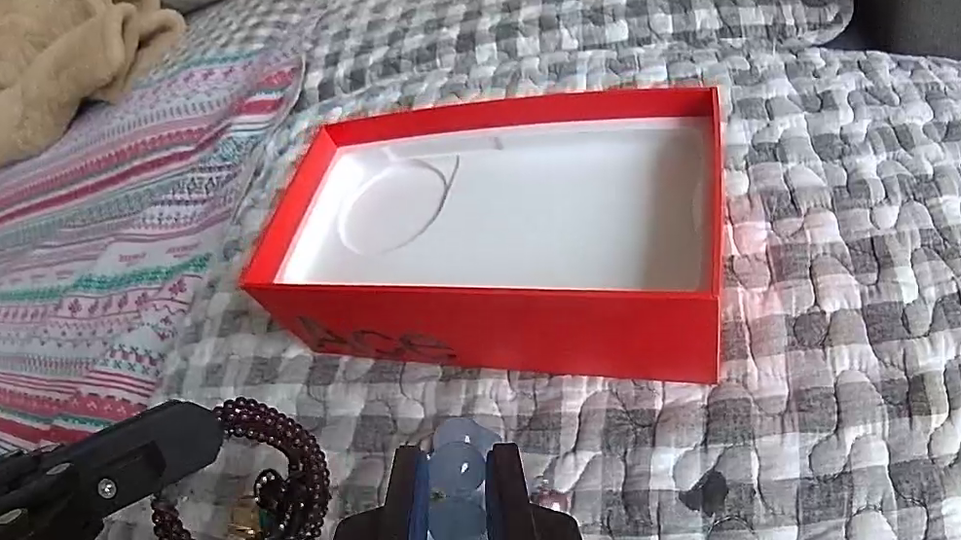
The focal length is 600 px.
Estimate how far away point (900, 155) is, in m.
0.21
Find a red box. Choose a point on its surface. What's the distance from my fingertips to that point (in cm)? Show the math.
Where the fingertips would meet: pixel (465, 476), depth ≈ 12.9 cm
Red box: pixel (453, 236), depth ≈ 23.5 cm
Forward = object depth - fingertip depth = 23.5 - 12.9 = 10.6 cm
Right of the fingertips ≈ -0.4 cm
Down from the fingertips ≈ -6.6 cm
Straight-line distance = √(forward² + right² + down²) = √(10.6² + (-0.4)² + (-6.6)²) = 12.5 cm
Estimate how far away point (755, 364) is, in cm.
19.7
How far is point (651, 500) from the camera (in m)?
0.18
